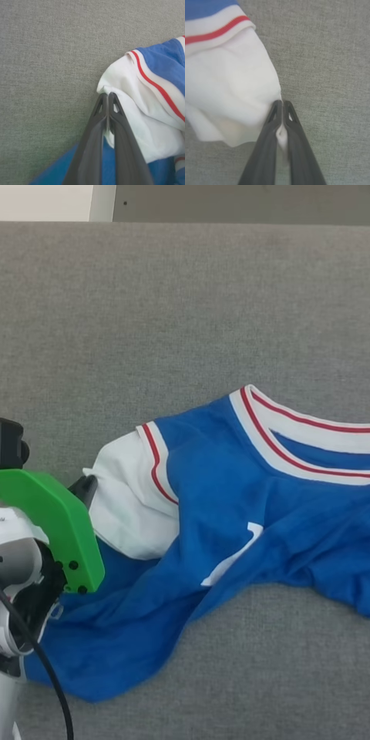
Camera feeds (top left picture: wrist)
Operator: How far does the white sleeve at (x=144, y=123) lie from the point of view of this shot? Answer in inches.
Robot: 4.4 in.
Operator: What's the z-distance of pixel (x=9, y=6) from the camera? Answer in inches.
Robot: 5.1 in.
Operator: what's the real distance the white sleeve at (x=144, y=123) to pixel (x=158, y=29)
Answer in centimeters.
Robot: 13.5 cm.
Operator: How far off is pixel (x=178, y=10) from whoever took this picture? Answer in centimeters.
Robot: 18.4 cm.
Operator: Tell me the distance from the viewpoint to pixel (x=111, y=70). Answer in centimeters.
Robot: 12.3 cm.
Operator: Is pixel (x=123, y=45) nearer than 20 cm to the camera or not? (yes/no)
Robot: Yes.
